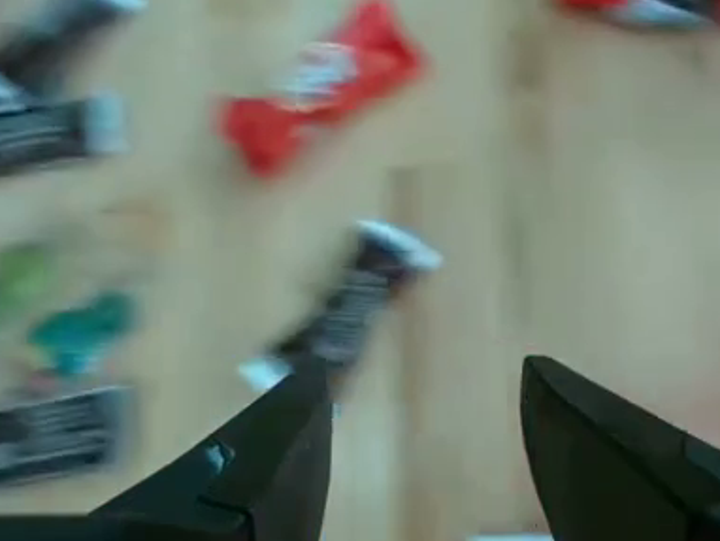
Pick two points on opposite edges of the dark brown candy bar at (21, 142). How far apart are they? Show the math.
Physical span ≈ 2.5 cm
Endpoints: (15, 111), (27, 168)
Apparent span = √((27 - 15)² + (168 - 111)²) = 58 px
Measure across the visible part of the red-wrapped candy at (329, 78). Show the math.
Physical span ≈ 8.1 cm
Endpoints: (235, 145), (400, 29)
Apparent span = √((400 - 235)² + (145 - 29)²) = 202 px
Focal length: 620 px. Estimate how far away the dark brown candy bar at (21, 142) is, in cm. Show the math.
Distance from the camera = focal length · physical span / apparent span = 620 · 2.5 / 58 = 26.7 cm
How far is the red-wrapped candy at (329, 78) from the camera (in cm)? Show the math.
Distance from the camera = focal length · physical span / apparent span = 620 · 8.1 / 202 = 24.9 cm
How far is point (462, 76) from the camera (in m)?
0.255
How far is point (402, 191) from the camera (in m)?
0.241
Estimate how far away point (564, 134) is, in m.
0.243
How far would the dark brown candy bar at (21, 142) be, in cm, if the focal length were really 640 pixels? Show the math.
Distance from the camera = focal length · physical span / apparent span = 640 · 2.5 / 58 = 27.6 cm
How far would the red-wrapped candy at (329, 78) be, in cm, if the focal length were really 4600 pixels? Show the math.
Distance from the camera = focal length · physical span / apparent span = 4600 · 8.1 / 202 = 184.5 cm
